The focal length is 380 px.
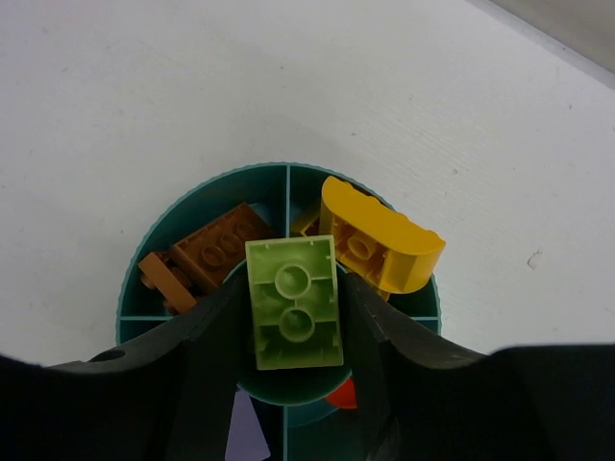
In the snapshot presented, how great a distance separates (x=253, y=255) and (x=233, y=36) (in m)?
0.226

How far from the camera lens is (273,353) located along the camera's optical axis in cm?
13.5

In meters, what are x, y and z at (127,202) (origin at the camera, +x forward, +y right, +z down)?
(0.263, -0.127, -0.022)

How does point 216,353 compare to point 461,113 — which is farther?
point 461,113

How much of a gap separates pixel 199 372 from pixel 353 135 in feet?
0.793

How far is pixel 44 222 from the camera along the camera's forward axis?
0.254 metres

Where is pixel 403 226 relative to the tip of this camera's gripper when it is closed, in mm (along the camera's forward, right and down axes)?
(16, 46, -22)

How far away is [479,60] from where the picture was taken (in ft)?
1.044

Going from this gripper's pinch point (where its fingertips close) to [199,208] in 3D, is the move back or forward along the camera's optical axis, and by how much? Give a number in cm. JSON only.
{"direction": "forward", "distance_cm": 4.9}

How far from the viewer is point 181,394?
72 millimetres

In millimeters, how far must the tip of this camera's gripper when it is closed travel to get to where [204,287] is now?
60

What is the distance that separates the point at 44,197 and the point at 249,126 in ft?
0.489

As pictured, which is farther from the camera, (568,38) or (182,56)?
(568,38)

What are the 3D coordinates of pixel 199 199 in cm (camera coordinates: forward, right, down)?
(18.7, -5.4, -1.7)

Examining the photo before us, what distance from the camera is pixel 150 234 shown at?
6.72 inches

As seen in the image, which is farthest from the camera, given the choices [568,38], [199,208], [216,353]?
[568,38]

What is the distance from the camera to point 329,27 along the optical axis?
11.97 inches

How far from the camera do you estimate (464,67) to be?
31.5cm

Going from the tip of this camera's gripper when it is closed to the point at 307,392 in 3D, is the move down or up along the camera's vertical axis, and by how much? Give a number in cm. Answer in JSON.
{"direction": "down", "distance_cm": 4.4}

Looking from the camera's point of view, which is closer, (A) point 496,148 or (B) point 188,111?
(B) point 188,111

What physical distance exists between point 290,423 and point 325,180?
0.148 m

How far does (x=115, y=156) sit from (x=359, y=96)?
0.187 metres

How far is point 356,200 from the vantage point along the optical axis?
17.4 cm

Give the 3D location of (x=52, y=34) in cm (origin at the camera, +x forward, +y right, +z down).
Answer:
(27.4, -18.7, -14.5)

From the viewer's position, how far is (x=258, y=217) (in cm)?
23.4

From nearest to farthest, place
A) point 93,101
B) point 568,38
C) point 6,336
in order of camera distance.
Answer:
point 6,336 < point 93,101 < point 568,38

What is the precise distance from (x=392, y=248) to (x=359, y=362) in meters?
0.066
